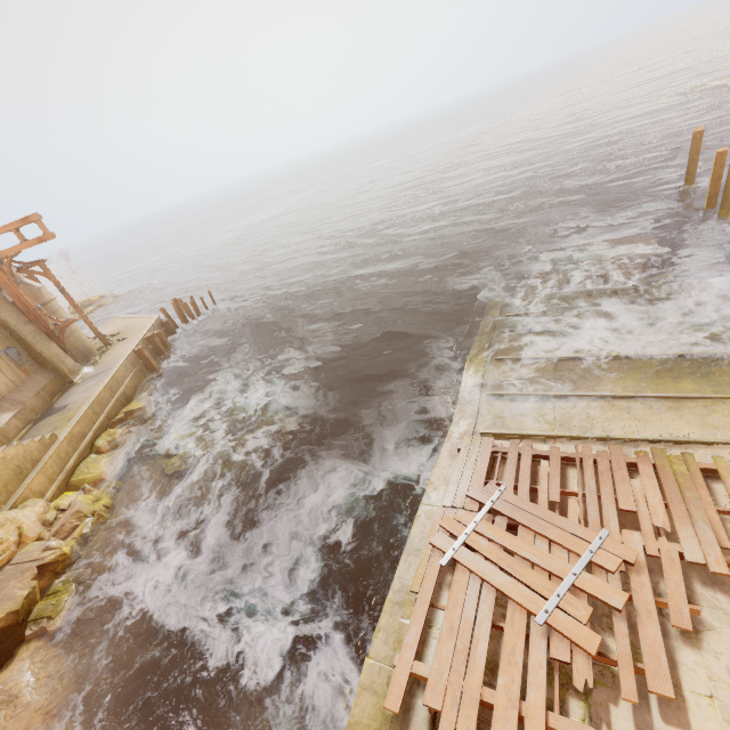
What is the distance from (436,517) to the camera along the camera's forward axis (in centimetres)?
660

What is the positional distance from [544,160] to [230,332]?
33.5m

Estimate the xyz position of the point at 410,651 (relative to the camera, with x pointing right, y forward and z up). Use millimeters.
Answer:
(587, 4754, -3736)

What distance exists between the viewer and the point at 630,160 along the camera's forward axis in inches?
1043

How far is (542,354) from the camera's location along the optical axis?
34.9 feet

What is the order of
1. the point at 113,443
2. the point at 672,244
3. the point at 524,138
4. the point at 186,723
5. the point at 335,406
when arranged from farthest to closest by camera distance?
the point at 524,138 → the point at 672,244 → the point at 113,443 → the point at 335,406 → the point at 186,723

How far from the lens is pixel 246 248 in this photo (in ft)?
156

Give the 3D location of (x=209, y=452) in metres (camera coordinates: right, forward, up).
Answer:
(-5.26, 12.33, -2.95)

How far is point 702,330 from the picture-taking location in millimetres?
9469

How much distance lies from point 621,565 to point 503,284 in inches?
542

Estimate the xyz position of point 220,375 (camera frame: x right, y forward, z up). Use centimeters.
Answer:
(-727, 1839, -55)

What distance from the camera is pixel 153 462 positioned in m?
13.2

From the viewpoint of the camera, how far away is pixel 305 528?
9.01m

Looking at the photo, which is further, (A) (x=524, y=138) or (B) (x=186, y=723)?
(A) (x=524, y=138)

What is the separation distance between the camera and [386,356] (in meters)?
15.0

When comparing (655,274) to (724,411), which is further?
(655,274)

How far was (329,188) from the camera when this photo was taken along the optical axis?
7606 cm

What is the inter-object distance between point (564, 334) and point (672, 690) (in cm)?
895

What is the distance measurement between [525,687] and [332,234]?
38081mm

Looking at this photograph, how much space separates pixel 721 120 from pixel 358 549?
132ft

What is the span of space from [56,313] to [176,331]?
236 inches

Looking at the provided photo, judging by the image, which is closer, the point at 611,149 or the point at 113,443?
the point at 113,443

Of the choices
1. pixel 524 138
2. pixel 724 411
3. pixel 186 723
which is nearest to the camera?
pixel 186 723
